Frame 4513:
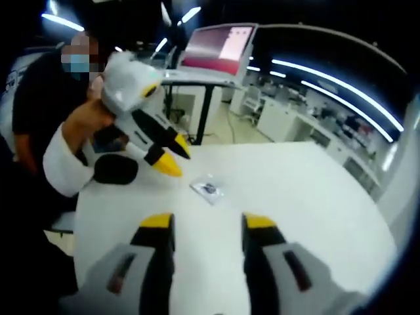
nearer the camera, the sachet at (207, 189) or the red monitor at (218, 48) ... sachet
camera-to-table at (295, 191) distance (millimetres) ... 298
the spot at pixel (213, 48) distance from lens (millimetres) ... 409
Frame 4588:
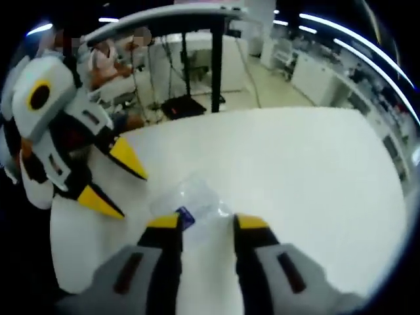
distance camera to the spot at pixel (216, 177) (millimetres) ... 155
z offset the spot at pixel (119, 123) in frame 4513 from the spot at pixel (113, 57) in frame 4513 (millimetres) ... 50
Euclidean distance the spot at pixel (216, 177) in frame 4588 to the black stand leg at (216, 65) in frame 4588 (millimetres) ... 420
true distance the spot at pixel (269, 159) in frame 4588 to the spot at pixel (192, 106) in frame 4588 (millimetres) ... 1328
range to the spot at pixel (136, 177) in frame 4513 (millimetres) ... 236
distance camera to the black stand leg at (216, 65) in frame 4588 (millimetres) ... 404
